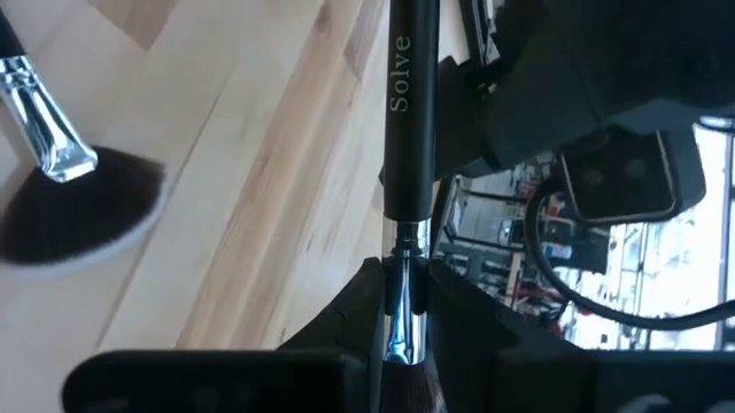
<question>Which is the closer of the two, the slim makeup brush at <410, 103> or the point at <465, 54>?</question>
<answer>the slim makeup brush at <410, 103></answer>
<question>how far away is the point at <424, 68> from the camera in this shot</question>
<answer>roughly 9.4 cm</answer>
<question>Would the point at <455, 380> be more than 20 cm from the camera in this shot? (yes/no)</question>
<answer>no</answer>
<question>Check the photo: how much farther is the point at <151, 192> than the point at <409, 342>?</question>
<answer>roughly 8.3 cm</answer>
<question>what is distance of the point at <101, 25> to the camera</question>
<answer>roughly 15.2 cm</answer>
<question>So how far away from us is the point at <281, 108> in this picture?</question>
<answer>roughly 25.7 cm</answer>
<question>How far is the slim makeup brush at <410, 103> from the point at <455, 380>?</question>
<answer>roughly 6.6 cm</answer>
